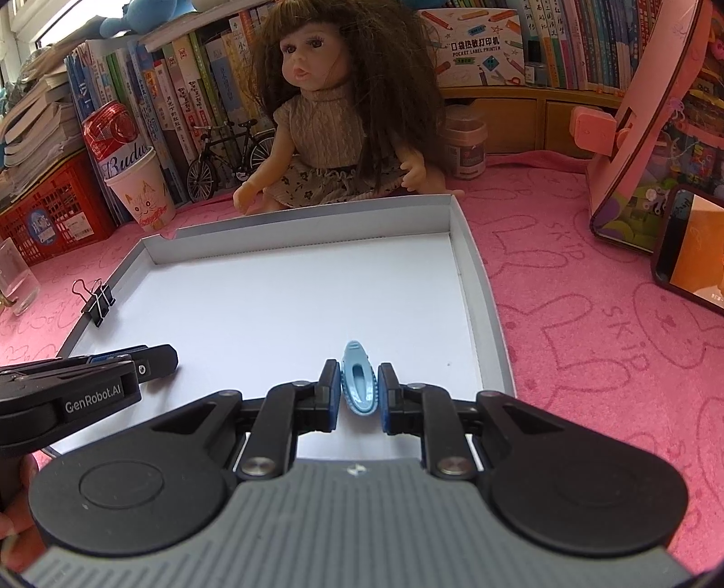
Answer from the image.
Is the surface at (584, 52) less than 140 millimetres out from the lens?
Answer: no
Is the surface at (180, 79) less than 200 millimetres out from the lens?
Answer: no
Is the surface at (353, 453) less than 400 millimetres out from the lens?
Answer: yes
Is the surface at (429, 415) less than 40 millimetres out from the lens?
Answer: no
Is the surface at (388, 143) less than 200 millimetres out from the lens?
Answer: no
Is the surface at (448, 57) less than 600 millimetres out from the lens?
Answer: yes
